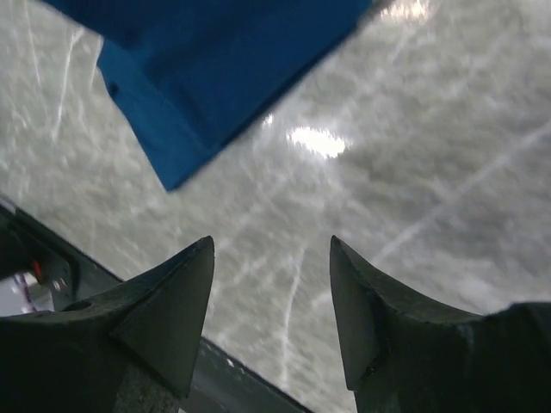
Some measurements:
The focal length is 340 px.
> am i right that the surface at column 407, row 381 is further from camera than the surface at column 238, row 211
Format: JSON
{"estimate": false}
> Which has the larger distance to the camera, the surface at column 250, row 193 or the surface at column 51, row 237? Format: JSON
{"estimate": "surface at column 51, row 237"}
> What's the depth to the surface at column 512, row 27? (Unit: centimeters) Format: JSON
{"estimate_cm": 14}
> Distance of the surface at column 7, row 79 from the lens? (Unit: centimeters) Format: JSON
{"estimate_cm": 33}
> From where this photo was taken, how far away is the surface at column 354, row 61? (Unit: centimeters) Format: JSON
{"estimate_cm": 18}
